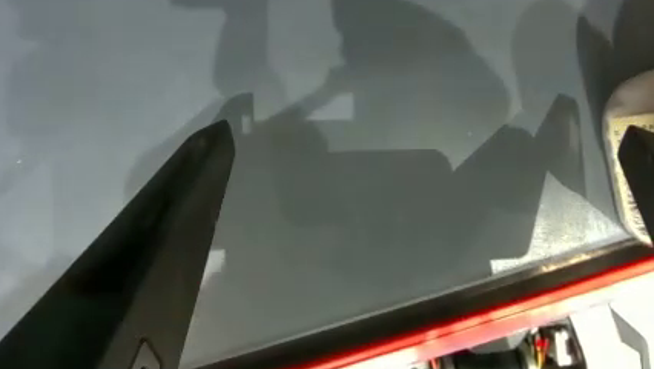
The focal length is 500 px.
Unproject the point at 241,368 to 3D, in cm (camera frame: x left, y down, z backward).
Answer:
(2.5, 5.6, -16.0)

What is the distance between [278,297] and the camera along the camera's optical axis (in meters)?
0.157

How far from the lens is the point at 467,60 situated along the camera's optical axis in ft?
0.506

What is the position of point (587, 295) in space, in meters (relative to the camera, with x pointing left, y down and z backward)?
(-0.081, 0.035, -0.151)

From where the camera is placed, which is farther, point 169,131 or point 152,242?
point 169,131

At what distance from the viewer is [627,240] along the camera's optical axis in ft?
0.507

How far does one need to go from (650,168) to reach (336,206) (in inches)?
3.40

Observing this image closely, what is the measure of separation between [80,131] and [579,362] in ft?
2.986

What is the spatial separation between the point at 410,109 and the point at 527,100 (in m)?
0.038

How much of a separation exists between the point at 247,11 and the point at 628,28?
0.122m

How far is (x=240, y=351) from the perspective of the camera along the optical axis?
158 millimetres

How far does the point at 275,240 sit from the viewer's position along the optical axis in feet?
0.515

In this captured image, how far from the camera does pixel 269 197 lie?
0.515ft

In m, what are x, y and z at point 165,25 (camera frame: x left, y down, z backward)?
(0.048, -0.048, -0.157)

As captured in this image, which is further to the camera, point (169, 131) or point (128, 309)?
point (169, 131)

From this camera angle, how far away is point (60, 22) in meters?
0.158

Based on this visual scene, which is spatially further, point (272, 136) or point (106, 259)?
point (272, 136)

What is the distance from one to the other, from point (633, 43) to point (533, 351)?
806 mm

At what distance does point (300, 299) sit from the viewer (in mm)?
157

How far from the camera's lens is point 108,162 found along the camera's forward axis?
15.8 centimetres

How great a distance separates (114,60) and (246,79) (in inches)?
1.53
